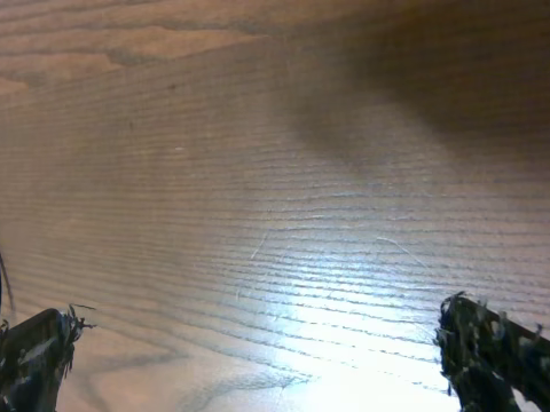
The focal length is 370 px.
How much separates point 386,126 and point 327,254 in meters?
0.068

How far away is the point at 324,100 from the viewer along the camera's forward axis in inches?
7.14

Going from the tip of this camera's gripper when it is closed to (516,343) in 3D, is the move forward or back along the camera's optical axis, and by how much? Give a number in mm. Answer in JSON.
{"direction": "back", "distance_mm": 22}

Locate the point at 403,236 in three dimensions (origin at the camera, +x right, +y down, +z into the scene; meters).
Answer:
(0.059, 0.014, 0.176)

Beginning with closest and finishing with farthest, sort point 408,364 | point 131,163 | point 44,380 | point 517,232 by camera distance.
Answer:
1. point 44,380
2. point 517,232
3. point 408,364
4. point 131,163

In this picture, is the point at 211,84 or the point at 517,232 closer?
the point at 517,232

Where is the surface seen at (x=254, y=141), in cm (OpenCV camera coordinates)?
(-1.1, -3.4, 19.6)

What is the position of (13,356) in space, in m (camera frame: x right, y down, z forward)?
(-0.053, 0.031, 0.071)

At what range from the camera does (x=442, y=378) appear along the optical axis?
17.7 centimetres

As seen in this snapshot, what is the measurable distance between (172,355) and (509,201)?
20.2cm

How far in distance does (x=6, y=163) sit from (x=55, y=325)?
0.248 metres

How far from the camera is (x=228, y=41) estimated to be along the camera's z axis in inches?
7.68

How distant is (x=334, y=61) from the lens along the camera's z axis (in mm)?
178

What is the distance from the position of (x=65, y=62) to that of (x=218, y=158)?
13.3 centimetres

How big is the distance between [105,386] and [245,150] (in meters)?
0.201

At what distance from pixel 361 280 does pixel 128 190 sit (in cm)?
15.0

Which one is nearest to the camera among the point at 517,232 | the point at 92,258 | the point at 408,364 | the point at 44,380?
the point at 44,380

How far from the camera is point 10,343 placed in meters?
0.071

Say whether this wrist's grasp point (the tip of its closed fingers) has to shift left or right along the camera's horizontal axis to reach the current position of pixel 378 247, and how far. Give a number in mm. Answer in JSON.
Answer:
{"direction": "right", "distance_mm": 57}

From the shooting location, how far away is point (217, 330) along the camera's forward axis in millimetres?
219

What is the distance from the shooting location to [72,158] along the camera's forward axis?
0.245 m

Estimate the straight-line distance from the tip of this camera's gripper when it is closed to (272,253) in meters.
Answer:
0.106

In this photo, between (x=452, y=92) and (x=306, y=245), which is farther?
(x=306, y=245)

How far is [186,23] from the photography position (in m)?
0.203

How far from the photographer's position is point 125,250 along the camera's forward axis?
237 mm

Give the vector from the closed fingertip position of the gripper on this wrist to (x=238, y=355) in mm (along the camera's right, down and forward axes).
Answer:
(-13, 53, 120)

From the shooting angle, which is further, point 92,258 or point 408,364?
point 92,258
